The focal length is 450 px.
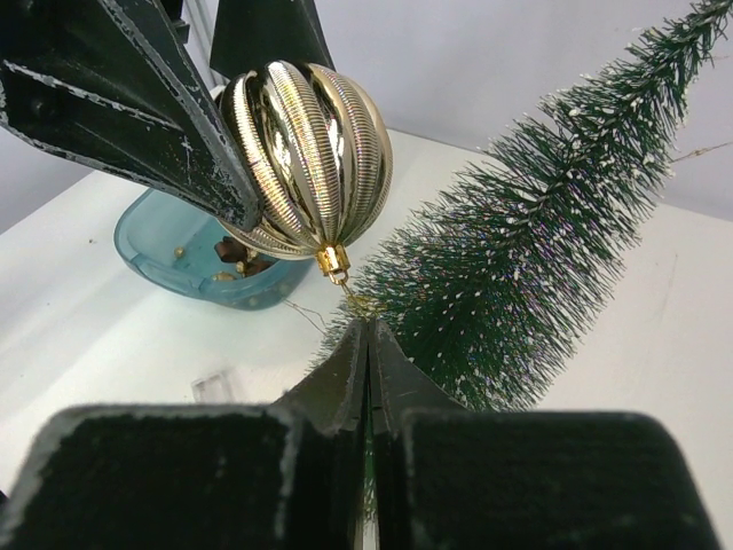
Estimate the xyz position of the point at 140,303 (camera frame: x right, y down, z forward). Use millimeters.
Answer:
(-299, 31, 576)

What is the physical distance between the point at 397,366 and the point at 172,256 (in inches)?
22.38

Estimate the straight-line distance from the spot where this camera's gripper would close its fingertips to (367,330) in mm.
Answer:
20

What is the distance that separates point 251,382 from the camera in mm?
490

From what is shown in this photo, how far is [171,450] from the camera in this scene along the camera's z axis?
32 millimetres

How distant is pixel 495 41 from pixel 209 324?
52.8 centimetres

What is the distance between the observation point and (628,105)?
130mm

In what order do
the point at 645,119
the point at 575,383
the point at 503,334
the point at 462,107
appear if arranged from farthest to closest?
1. the point at 462,107
2. the point at 575,383
3. the point at 503,334
4. the point at 645,119

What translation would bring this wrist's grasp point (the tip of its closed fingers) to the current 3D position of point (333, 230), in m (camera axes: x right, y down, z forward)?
(-0.012, -0.034, 0.010)

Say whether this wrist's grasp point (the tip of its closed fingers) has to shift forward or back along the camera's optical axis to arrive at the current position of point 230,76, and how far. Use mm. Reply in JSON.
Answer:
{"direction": "forward", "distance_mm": 60}

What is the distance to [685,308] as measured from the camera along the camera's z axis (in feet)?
1.630

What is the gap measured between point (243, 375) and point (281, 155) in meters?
0.397

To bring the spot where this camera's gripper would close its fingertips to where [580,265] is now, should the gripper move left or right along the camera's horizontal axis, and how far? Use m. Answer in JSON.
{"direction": "right", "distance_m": 0.071}

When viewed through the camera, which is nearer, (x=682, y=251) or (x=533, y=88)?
(x=682, y=251)

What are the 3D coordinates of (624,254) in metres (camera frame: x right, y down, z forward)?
(0.317, -0.030, 0.556)

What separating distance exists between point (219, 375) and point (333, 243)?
0.389 metres

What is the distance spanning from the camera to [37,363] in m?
0.532

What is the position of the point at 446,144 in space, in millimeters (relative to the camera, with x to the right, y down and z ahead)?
(123, -222, 742)

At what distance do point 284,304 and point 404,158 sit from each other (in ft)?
1.068

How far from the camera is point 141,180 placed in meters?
0.146

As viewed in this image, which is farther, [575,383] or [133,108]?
[575,383]

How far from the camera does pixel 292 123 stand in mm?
145

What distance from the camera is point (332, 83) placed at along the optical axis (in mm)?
155

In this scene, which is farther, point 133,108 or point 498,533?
point 133,108

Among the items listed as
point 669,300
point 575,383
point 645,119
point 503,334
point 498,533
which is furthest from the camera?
point 669,300

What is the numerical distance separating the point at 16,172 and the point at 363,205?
806 millimetres

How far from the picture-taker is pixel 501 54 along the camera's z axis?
24.00 inches
